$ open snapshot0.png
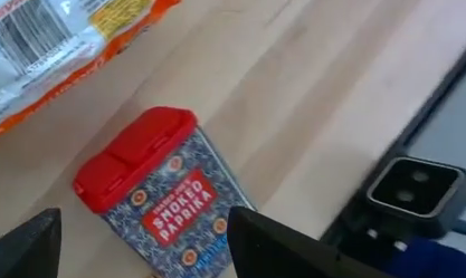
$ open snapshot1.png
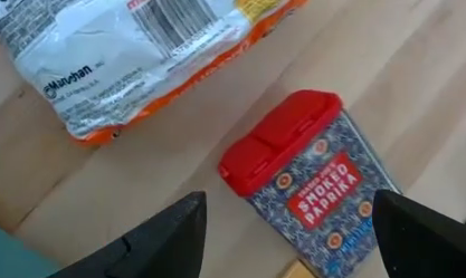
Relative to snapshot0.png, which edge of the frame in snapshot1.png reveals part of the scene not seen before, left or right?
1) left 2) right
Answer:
1) left
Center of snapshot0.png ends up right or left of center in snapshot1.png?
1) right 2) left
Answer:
1) right
